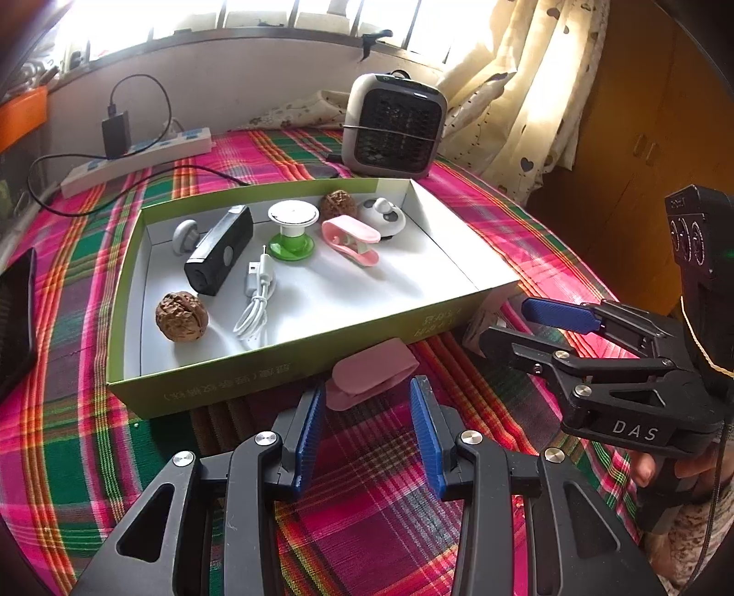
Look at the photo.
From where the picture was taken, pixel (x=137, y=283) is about 13.0 centimetres away.
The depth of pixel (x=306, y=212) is 17.7 centimetres.
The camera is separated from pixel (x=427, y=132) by 28.0 centimetres.
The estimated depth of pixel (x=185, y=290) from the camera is 15.3 centimetres.
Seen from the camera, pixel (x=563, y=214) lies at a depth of 80.2 centimetres.
